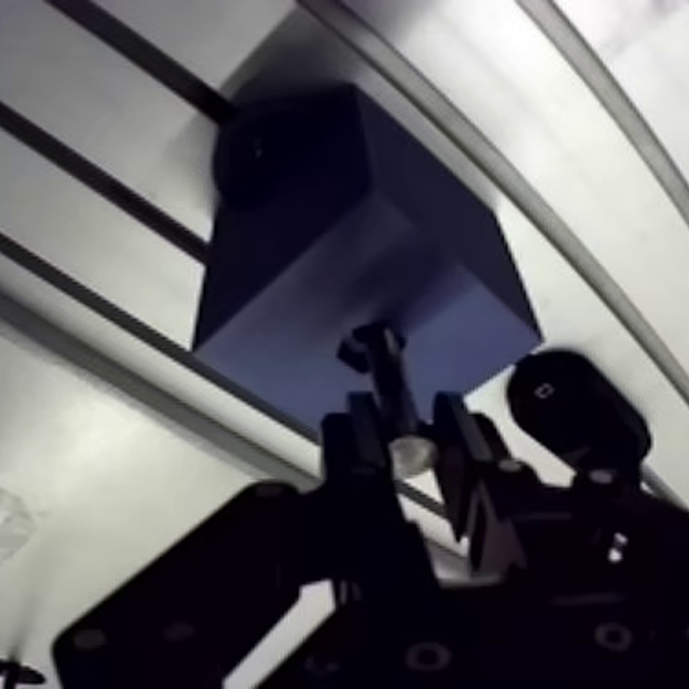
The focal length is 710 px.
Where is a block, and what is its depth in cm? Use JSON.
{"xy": [350, 239], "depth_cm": 17.5}
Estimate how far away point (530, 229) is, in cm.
25.2
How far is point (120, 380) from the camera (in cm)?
30.7
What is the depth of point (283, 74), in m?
0.214
